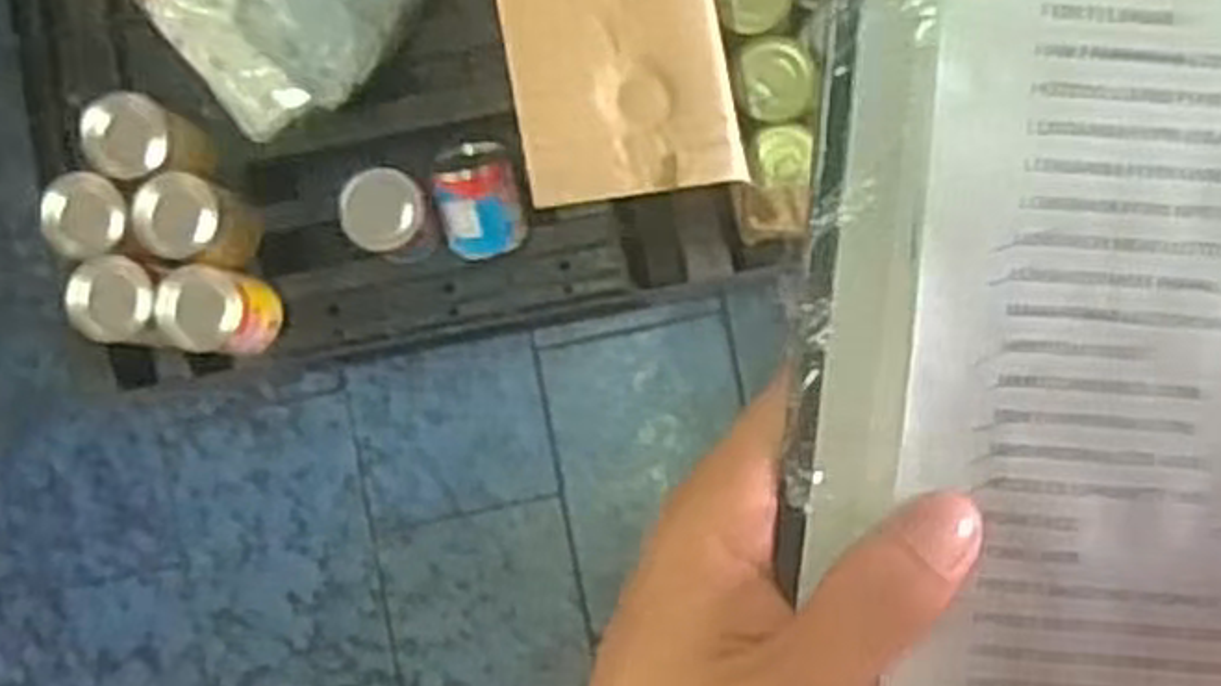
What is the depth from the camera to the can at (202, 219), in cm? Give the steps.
Edges: (128, 224), (259, 225)
Physical size across the line of sight ≈ 11.6 cm
Apparent size = √((259 − 128)² + (225 − 224)²) = 131 px
Focal length ≈ 1310 px
Depth = focal length × physical size ÷ apparent size = 1310 × 11.6 ÷ 131 = 116.0 cm
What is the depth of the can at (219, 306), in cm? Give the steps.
Edges: (152, 311), (285, 311)
Physical size across the line of sight ≈ 11.9 cm
Apparent size = 285 − 152 = 133 px
Depth = focal length × physical size ÷ apparent size = 1310 × 11.9 ÷ 133 = 117.2 cm
